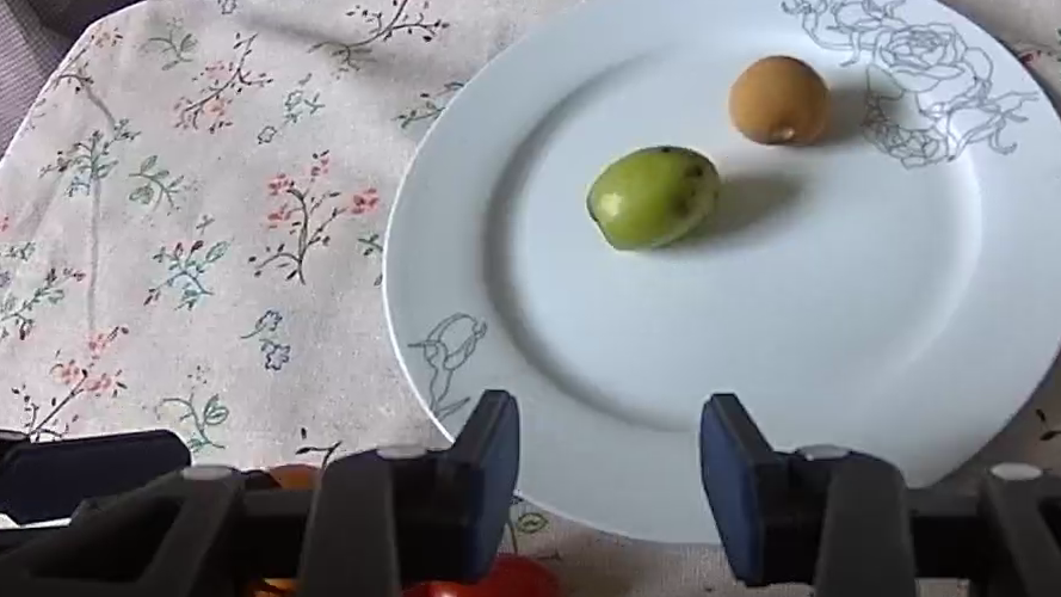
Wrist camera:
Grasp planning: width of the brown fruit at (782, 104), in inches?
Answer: 1.2 in, roughly.
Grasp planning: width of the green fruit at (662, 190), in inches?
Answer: 1.4 in, roughly.
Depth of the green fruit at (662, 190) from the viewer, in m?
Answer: 0.241 m or so.
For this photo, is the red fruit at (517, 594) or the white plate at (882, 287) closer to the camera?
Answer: Pretty sure it's the red fruit.
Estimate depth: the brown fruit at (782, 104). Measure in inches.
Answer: Maybe 10.1 in.
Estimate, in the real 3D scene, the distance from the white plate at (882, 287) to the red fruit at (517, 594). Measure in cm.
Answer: My estimate is 12.3 cm.
